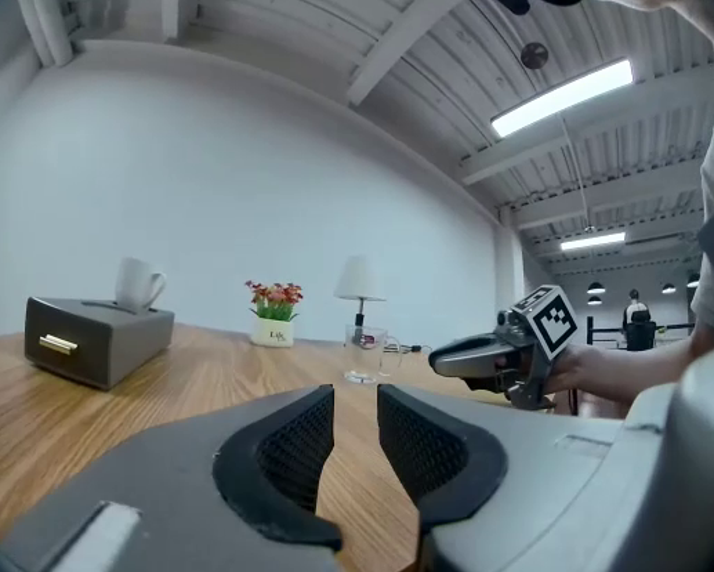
Question: Between the spot at pixel (292, 292) and the spot at pixel (470, 238), which is nearer the lens?
Options: the spot at pixel (470, 238) | the spot at pixel (292, 292)
Answer: the spot at pixel (292, 292)

Question: Please determine whether the spot at pixel (249, 156) is closer to the camera than the spot at pixel (339, 433).
Options: No | Yes
Answer: No

Question: Between the spot at pixel (362, 383) and the spot at pixel (490, 336), which is nearer the lens?
Options: the spot at pixel (490, 336) | the spot at pixel (362, 383)
Answer: the spot at pixel (490, 336)

Question: So how far away from us is the spot at pixel (477, 279) in this picture?
Options: 375.0 centimetres | 230.3 centimetres
Answer: 230.3 centimetres

